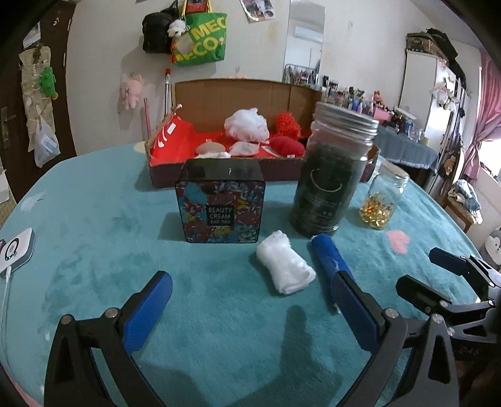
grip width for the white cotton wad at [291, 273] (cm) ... 2.7
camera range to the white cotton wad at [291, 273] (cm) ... 13.6
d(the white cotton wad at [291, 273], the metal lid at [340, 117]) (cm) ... 12.2
